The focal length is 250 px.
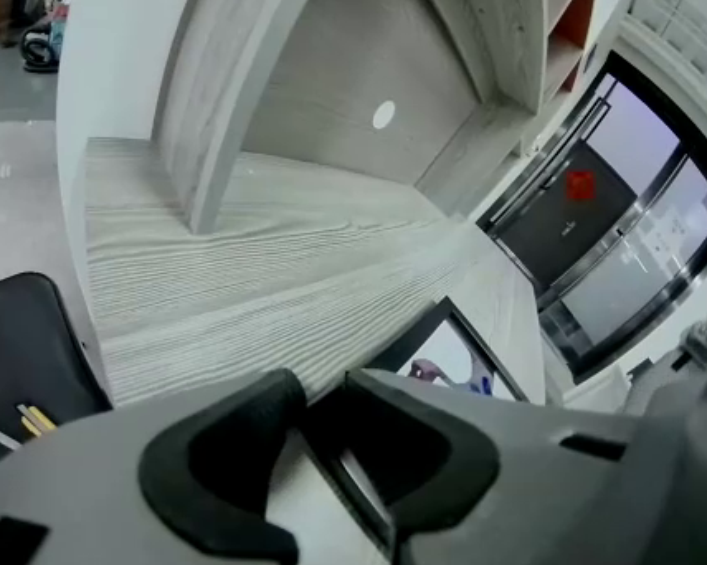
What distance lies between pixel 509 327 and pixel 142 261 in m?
0.424

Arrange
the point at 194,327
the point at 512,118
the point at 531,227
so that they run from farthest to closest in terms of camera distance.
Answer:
1. the point at 531,227
2. the point at 512,118
3. the point at 194,327

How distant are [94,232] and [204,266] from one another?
66mm

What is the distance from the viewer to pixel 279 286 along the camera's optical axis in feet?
0.495

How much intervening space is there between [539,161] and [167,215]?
2838 millimetres

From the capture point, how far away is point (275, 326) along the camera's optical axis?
13.1 centimetres

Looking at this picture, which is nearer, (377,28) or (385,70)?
(377,28)

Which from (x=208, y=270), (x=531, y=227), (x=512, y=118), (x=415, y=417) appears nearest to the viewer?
(x=415, y=417)

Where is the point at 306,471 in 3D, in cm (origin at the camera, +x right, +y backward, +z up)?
(-2.1, -11.1, -9.7)

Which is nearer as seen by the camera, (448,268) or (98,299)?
(98,299)

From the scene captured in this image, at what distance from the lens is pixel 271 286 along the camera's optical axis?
0.482 feet

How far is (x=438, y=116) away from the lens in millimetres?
447

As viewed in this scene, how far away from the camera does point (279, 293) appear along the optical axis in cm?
14.8

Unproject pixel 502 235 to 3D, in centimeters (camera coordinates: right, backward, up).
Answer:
(175.3, -270.7, 51.3)

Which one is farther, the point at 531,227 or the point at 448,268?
the point at 531,227

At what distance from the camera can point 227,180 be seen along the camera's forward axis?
0.117 metres

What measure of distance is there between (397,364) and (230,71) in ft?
0.621

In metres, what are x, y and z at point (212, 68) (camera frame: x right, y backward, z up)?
(-0.076, -0.095, 0.119)

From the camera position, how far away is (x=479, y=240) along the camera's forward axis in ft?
2.204

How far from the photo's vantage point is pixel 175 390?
82mm

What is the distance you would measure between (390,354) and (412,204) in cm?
40.1

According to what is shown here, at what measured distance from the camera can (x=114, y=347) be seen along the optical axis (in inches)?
2.91

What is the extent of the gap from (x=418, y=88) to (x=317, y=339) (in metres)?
0.430
